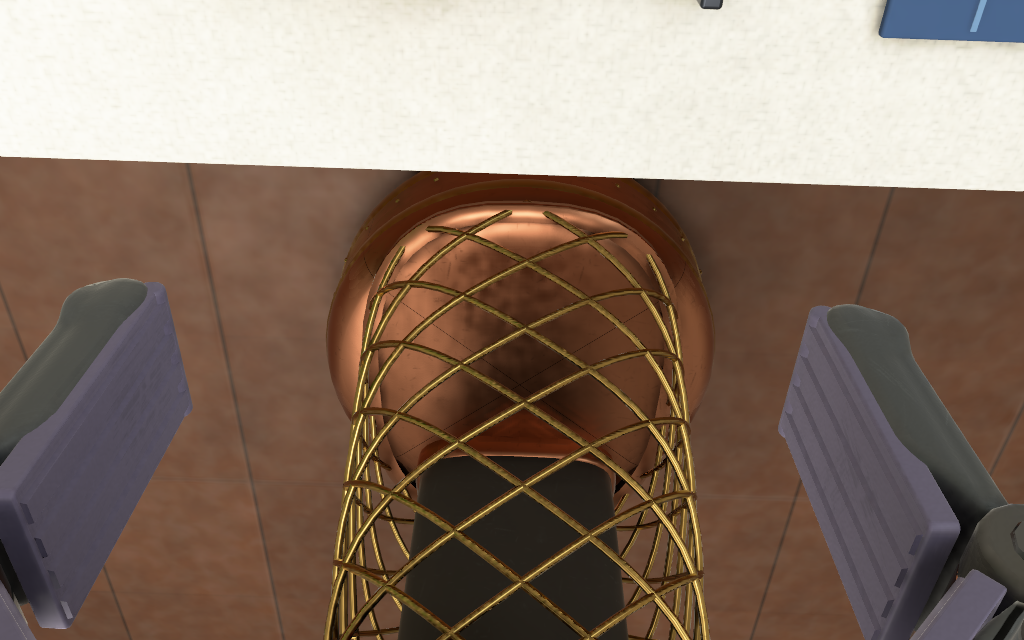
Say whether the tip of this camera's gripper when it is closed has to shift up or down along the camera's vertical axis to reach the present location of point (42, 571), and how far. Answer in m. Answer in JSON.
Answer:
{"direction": "down", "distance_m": 0.024}

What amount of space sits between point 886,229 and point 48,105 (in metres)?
1.162

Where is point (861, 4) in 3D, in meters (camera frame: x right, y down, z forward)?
(0.163, -0.147, 0.402)

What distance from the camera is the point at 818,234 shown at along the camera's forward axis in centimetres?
129.0

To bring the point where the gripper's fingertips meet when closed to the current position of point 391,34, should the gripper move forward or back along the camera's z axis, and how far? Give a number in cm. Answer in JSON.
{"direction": "forward", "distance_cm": 27.7}

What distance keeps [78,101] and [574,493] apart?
34.89 inches

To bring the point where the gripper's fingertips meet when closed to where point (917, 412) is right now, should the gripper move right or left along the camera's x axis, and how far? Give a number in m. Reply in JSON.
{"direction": "right", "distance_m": 0.055}

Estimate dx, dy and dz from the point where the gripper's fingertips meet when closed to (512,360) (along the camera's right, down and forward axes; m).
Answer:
(0.005, 0.050, 1.047)

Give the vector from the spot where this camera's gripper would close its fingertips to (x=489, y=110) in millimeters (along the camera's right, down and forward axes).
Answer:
(-7, -111, 298)

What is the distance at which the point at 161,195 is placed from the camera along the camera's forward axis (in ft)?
4.162

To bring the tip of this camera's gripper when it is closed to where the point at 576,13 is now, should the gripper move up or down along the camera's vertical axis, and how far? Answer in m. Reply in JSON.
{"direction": "up", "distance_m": 0.150}

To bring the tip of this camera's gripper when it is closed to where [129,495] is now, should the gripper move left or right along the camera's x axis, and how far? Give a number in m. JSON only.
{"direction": "left", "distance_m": 0.049}

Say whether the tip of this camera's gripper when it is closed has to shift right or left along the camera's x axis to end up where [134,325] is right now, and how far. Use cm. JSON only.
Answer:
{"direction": "left", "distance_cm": 4.9}

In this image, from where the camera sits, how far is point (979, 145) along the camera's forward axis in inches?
17.37

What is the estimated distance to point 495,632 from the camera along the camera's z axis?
100.1 cm

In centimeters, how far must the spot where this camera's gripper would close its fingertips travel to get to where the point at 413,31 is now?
31.4

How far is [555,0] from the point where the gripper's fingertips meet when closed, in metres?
0.309

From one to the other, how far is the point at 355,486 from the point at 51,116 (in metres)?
0.530

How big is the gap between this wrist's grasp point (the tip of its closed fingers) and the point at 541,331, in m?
1.019

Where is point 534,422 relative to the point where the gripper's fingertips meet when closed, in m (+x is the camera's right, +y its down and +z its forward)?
(0.037, 0.143, 1.112)
